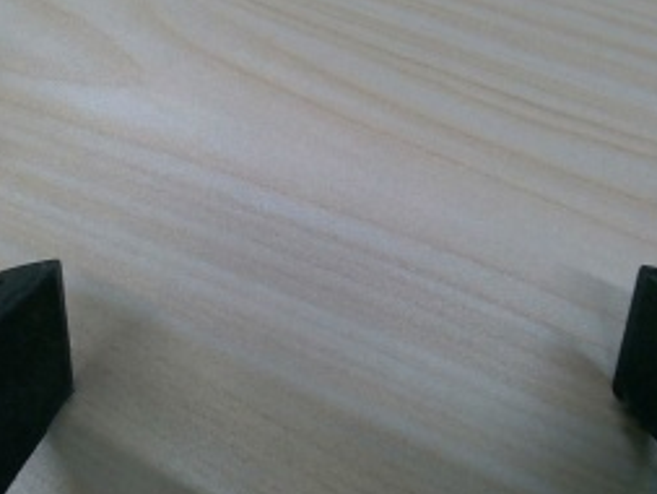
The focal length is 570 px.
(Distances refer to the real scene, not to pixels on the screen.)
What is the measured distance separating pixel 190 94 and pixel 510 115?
0.232 feet

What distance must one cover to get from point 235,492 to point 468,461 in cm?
3.8

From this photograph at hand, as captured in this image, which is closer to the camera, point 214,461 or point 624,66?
point 214,461

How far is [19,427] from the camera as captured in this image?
6.7cm

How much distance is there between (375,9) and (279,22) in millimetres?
24

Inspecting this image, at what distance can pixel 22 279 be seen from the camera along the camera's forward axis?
0.235ft

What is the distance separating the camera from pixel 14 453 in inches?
2.62

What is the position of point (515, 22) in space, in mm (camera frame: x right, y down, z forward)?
(45, -55, 140)

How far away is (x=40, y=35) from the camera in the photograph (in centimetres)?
12.9

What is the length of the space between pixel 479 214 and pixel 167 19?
0.087 metres

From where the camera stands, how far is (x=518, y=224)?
115 mm

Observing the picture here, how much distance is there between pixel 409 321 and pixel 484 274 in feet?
0.058

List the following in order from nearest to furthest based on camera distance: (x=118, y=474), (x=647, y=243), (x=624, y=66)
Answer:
1. (x=118, y=474)
2. (x=647, y=243)
3. (x=624, y=66)

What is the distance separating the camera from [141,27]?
0.132 meters

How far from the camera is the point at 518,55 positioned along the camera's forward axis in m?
0.135

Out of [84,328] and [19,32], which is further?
[19,32]

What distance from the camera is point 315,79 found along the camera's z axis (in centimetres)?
12.8

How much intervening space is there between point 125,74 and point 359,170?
2.29 inches

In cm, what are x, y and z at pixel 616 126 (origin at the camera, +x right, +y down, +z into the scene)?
(6.2, -2.6, 12.7)

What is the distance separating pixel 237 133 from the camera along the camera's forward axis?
12.0 cm

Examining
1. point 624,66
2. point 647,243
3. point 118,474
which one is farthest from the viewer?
point 624,66

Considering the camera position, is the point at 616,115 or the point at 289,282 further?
the point at 616,115

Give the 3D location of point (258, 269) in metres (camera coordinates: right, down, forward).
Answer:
(-0.013, 0.004, 0.107)
